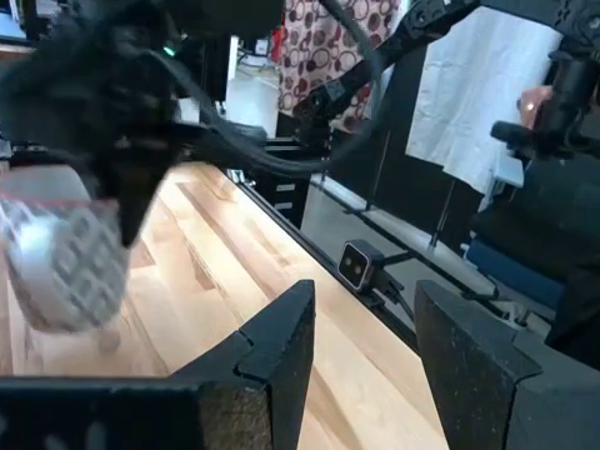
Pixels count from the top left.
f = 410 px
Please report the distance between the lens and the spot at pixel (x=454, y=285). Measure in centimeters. 198.1cm
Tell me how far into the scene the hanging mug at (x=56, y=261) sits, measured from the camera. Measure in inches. 10.2in
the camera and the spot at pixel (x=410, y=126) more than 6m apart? no
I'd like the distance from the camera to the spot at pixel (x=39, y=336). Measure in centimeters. 34.9cm
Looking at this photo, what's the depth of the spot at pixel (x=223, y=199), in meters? 0.642m
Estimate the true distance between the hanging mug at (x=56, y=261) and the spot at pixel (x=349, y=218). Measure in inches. 91.8in
